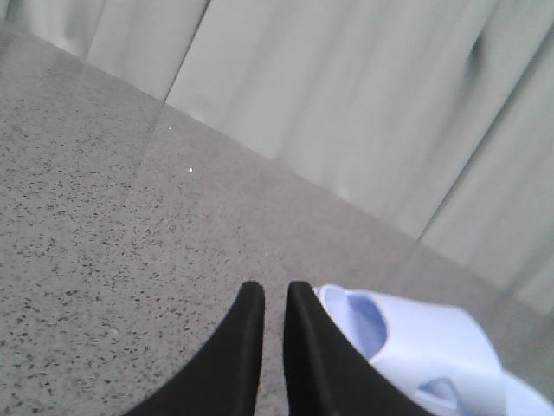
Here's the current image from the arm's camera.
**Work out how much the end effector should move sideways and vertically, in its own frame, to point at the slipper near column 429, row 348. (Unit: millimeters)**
Right by 100 millimeters, then down by 121 millimeters.

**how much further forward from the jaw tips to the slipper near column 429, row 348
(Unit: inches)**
4.9 inches.

